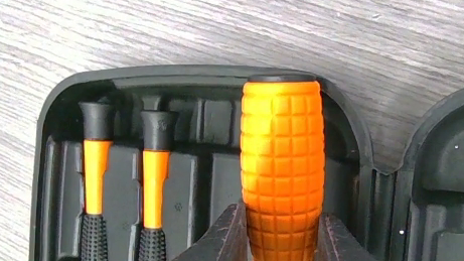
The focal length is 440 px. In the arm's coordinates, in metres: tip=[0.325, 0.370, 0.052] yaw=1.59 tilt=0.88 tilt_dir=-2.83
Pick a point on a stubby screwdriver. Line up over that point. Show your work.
Stubby screwdriver: pixel (157, 120)
Where the gripper would land: (283, 221)
Offset right in the image ~ -0.055 m
Offset up in the image ~ 0.036 m
Image right, in the arm's axes = (cos(yaw), sin(yaw)) = (cos(1.59), sin(1.59)) = (-0.019, 1.000)
Image up, in the arm's axes = (-sin(yaw), cos(yaw)) = (-1.000, -0.019)
Move = offset right * image right + offset up * image up = -0.055 * (-0.019, 1.000) + 0.036 * (-1.000, -0.019) = (-0.035, -0.056) m
Goal = tip + move = (0.325, 0.370) + (-0.035, -0.056) = (0.290, 0.314) m
Distance to move = sqrt((-0.035)**2 + (-0.056)**2) = 0.066 m
Lined up before moving (within 0.02 m)? 0.066 >= 0.02, so no
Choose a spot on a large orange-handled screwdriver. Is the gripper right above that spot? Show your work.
Large orange-handled screwdriver: pixel (282, 142)
Where the gripper would land: (283, 221)
Offset right in the image ~ 0.007 m
Offset up in the image ~ 0.027 m
Image right, in the arm's axes = (cos(yaw), sin(yaw)) = (cos(1.59), sin(1.59)) = (-0.019, 1.000)
Image up, in the arm's axes = (-sin(yaw), cos(yaw)) = (-1.000, -0.019)
Move = offset right * image right + offset up * image up = 0.007 * (-0.019, 1.000) + 0.027 * (-1.000, -0.019) = (-0.027, 0.006) m
Goal = tip + move = (0.325, 0.370) + (-0.027, 0.006) = (0.298, 0.376) m
Distance to move = sqrt((-0.027)**2 + 0.006**2) = 0.028 m
Lined up (within 0.02 m)? 0.028 >= 0.02, so no
